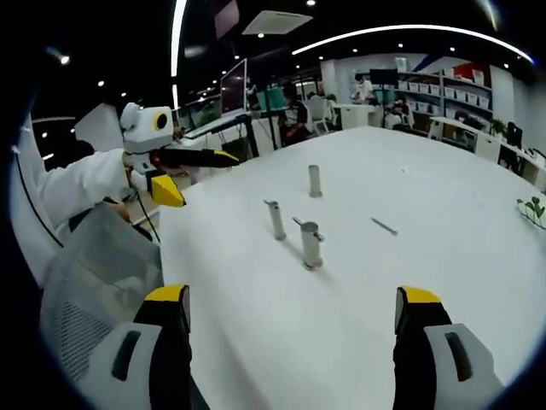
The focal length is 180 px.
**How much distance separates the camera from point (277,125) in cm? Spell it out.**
two hundred sixteen centimetres

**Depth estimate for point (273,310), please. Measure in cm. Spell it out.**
eighteen centimetres

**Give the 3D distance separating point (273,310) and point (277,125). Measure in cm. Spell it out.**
two hundred thirty centimetres

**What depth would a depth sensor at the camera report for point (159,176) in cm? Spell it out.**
seventeen centimetres

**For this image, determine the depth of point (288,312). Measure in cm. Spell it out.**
eighteen centimetres

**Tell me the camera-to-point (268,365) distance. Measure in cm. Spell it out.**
thirteen centimetres

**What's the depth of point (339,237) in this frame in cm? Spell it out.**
twenty-six centimetres

